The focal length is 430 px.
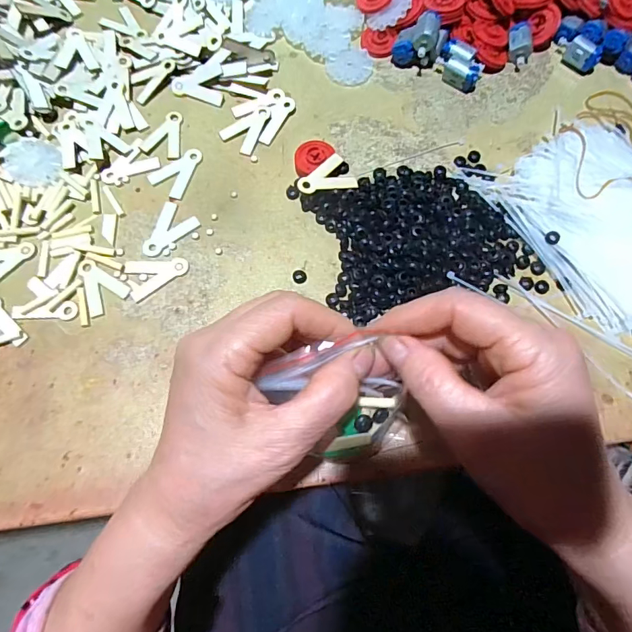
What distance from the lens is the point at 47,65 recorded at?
1.151 feet

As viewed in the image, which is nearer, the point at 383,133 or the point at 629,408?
the point at 629,408

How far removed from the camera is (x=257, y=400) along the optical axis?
0.193 meters

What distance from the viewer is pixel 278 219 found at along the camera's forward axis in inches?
12.95

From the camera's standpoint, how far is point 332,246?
32.2 centimetres

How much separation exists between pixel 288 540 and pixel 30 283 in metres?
0.282

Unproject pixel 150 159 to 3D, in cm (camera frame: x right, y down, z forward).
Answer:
(-13.2, -12.5, 34.5)

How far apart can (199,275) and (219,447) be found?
0.539 ft

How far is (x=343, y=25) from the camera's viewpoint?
37.3 centimetres

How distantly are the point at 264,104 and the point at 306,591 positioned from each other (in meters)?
0.403

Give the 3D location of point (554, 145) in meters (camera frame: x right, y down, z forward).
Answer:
(0.186, -0.132, 0.336)

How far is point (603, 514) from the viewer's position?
0.543ft

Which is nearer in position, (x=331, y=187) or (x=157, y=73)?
(x=331, y=187)

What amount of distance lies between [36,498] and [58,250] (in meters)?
0.170

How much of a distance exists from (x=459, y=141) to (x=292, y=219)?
152 millimetres

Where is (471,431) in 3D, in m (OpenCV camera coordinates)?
(0.064, 0.048, 0.178)

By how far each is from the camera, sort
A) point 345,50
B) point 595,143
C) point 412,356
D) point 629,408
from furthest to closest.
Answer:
point 345,50
point 595,143
point 629,408
point 412,356

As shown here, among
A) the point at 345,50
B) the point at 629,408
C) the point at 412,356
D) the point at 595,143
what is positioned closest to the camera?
the point at 412,356

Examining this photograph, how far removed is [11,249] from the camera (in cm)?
32.1

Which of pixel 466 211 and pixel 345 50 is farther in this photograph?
pixel 345 50

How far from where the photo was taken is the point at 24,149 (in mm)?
337

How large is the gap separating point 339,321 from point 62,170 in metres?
0.272

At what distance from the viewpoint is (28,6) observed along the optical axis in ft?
1.197
